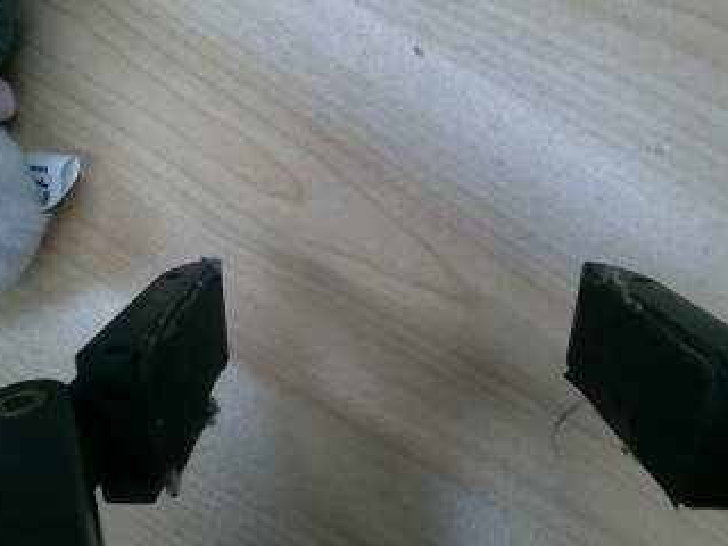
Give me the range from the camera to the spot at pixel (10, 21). 4.1 inches or so.
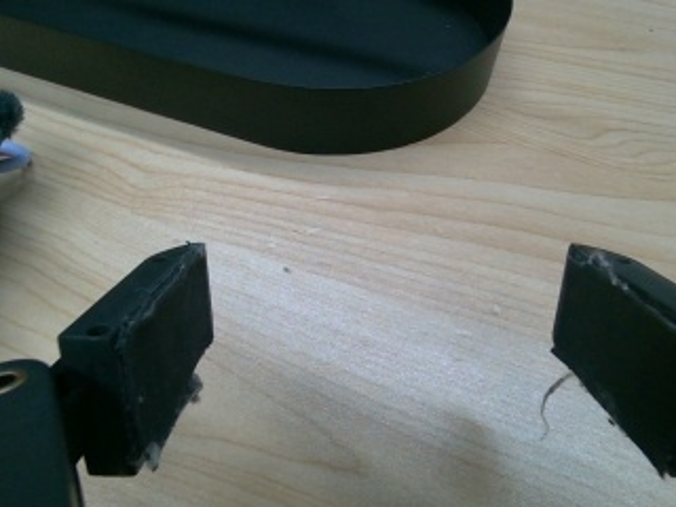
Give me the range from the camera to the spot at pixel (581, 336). 3.3 inches or so.
